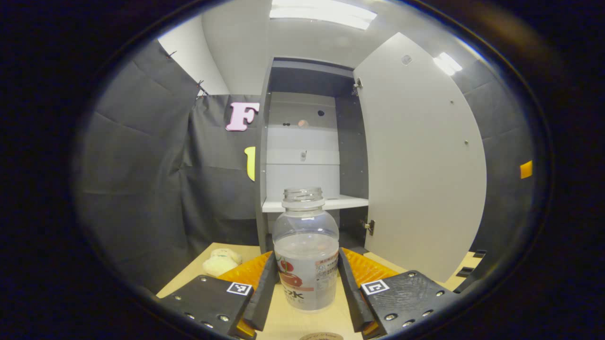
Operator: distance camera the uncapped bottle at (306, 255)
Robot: Roughly 0.10 m from the viewpoint.
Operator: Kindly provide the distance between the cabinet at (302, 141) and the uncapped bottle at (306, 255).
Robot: That's roughly 0.69 m.
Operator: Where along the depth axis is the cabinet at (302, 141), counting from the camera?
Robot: Depth: 0.75 m.
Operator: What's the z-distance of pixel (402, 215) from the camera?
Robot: Roughly 0.32 m.
